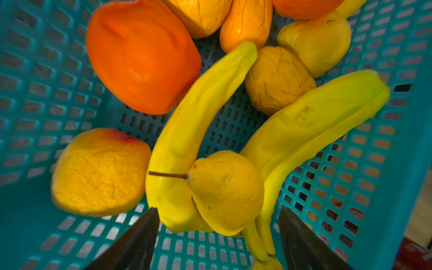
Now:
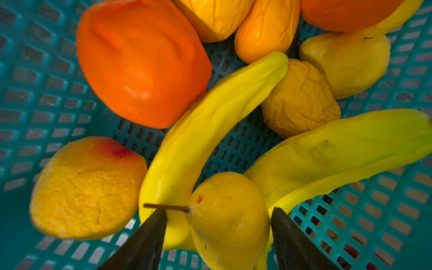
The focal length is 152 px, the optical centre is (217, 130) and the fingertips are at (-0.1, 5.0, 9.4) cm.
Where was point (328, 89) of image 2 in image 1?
[301, 67]
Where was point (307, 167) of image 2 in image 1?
[294, 132]
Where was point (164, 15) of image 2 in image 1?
[162, 13]
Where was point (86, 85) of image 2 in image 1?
[91, 82]
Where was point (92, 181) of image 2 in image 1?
[105, 161]
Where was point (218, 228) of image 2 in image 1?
[214, 183]
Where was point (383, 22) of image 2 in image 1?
[340, 6]
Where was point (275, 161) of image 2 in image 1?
[265, 133]
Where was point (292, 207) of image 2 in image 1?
[284, 176]
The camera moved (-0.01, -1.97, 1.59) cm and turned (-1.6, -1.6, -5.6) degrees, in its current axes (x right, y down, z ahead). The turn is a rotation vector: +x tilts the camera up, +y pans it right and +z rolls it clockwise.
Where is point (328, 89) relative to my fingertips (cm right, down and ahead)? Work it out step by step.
In image 1: (301, 67)
Lens distortion: small
Without the rotation = (301, 67) rotated by (1.6, 1.6, 5.6) degrees = (314, 70)
Shift in y = 70 − 89 = -19 px
Pixels from centre = 70 − 130 = -60 px
Depth = (focal length × move down − pixels from centre × move ahead) / shift = (152 × (-1.97) − (-60) × 1.59) / (-19) = (-299.44 − (-95.4)) / (-19) = -204.04 / (-19) = 10.7 cm
Right of the camera ≈ 7.8 cm
Down from the camera ≈ -2.7 cm
Offset = (right, down, depth) − fingertips = (7.8, -2.7, 10.7) − (-0.1, 5.0, 9.4) = (7.9, -7.7, 1.3) cm
Between the fingers? no
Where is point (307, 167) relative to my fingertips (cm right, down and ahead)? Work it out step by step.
In image 1: (294, 132)
Lens distortion: small
Without the rotation = (294, 132) rotated by (1.6, 1.6, 5.6) degrees = (299, 136)
Shift in y = 136 − 167 = -31 px
Pixels from centre = 136 − 130 = 6 px
Depth = (focal length × move down − pixels from centre × move ahead) / shift = (152 × (-1.97) − 6 × 1.59) / (-31) = (-299.44 − 9.54) / (-31) = -308.98 / (-31) = 10.0 cm
Right of the camera = (x − centre x) × depth / focal length = (307 − 217) × 10.0 / 152 = 5.9 cm
Down from the camera = (y − centre y) × depth / focal length = (167 − 130) × 10.0 / 152 = 2.4 cm
Offset = (right, down, depth) − fingertips = (5.9, 2.4, 10.0) − (-0.1, 5.0, 9.4) = (6.0, -2.6, 0.6) cm
Between the fingers? no
